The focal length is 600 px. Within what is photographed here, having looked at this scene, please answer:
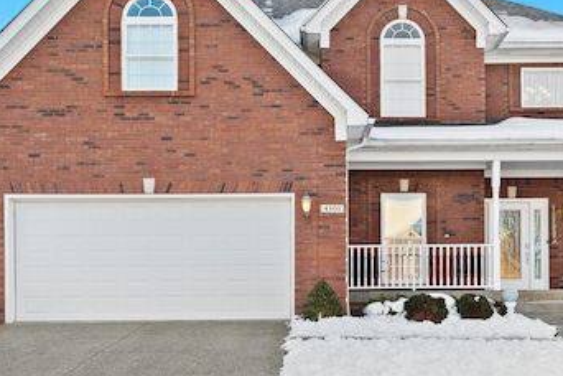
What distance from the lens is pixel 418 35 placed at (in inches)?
532

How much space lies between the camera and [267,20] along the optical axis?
10.4 meters

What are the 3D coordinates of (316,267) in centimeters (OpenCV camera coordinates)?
(62, 138, 1037)

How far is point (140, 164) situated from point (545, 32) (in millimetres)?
10099

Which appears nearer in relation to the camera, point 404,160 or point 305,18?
point 404,160

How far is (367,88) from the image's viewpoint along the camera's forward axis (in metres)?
13.4

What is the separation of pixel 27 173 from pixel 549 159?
31.8 ft

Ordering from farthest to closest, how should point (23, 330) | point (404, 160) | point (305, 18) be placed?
point (305, 18) → point (404, 160) → point (23, 330)

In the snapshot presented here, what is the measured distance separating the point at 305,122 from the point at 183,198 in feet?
8.14

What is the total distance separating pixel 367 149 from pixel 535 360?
5.58m

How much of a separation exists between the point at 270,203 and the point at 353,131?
197 centimetres

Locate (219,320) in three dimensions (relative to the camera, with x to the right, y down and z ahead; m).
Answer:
(-1.05, 2.27, 10.35)

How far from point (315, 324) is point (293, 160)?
2811 millimetres

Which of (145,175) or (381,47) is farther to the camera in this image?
(381,47)

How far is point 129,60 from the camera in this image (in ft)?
35.5

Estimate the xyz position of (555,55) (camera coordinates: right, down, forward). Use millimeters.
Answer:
(6360, -3072, 13762)

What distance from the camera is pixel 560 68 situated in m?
14.0

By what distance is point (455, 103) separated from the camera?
13321 millimetres

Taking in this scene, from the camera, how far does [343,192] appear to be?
34.3 ft

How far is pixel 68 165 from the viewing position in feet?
34.6

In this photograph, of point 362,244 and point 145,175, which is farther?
point 362,244

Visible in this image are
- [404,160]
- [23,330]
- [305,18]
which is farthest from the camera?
[305,18]

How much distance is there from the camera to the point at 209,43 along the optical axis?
35.2ft
